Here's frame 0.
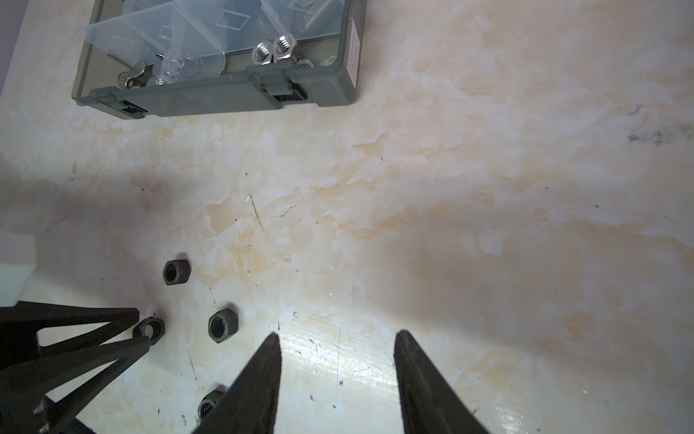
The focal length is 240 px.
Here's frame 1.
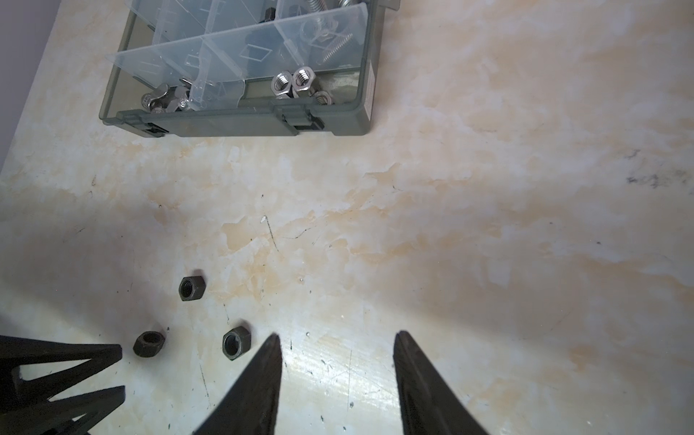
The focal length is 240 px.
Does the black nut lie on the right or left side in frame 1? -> left
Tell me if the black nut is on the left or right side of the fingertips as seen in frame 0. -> left
